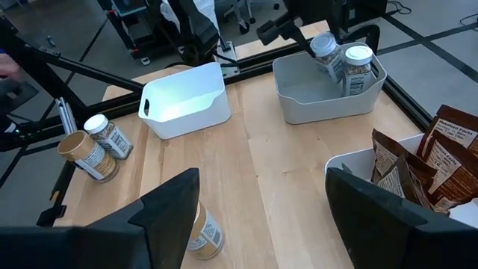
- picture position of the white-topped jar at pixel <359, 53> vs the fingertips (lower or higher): higher
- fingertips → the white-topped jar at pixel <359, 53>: 41 centimeters
